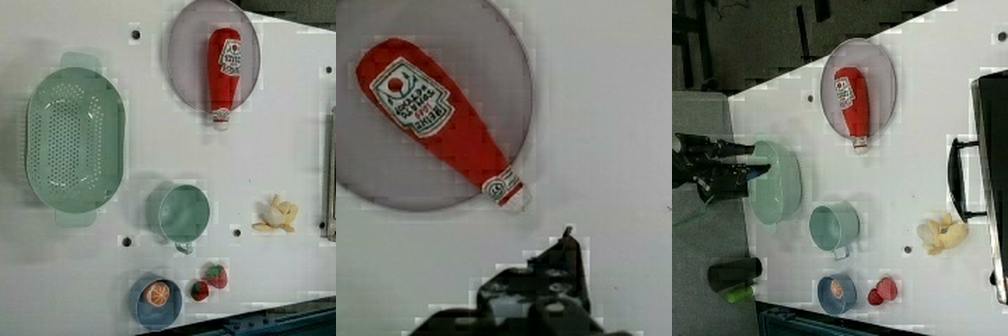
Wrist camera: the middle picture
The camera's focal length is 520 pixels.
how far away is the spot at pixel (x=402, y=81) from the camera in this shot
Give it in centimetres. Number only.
48.8
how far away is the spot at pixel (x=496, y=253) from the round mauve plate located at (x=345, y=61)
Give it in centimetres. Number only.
24.2
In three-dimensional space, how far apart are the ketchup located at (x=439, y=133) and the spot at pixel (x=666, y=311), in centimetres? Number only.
29.5
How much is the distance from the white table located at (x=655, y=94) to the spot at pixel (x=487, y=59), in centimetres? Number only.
18.1
